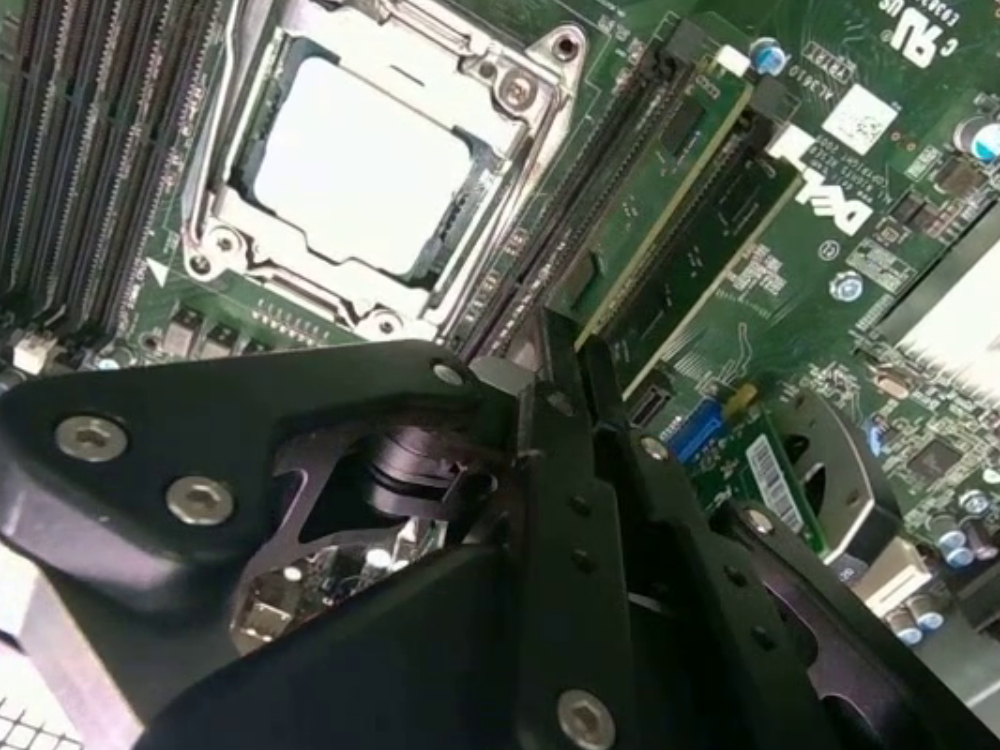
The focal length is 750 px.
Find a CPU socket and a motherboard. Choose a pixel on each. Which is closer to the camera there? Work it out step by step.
CPU socket: pixel (379, 143), depth ≈ 17.2 cm
Motherboard: pixel (796, 175), depth ≈ 14.8 cm
Depths: 14.8 < 17.2
Closer to the camera: motherboard
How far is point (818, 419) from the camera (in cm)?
17.3
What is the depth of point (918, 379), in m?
0.204
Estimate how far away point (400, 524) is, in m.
0.107
